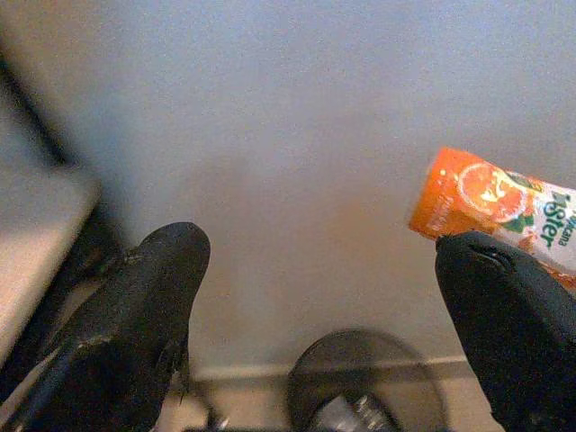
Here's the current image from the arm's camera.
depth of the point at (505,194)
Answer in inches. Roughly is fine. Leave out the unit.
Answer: 8
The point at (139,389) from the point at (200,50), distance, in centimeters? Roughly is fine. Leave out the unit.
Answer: 31
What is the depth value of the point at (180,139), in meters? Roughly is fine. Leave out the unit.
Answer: 0.38
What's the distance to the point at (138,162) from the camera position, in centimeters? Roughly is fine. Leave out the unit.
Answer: 40
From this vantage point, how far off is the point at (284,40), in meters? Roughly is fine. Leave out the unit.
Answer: 0.31
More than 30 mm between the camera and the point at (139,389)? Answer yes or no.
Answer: Yes.
